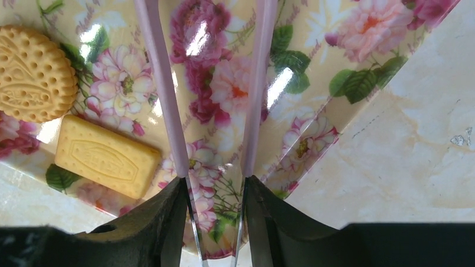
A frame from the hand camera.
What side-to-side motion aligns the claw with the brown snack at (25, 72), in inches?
Left: 3.7in
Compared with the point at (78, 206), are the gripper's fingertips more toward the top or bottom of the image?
Top
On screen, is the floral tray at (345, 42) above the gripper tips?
Yes
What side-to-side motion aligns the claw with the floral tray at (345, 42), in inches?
Right: 2.5in
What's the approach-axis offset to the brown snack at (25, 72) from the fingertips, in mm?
Around 26mm
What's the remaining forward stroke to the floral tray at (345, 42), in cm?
Around 3.6cm
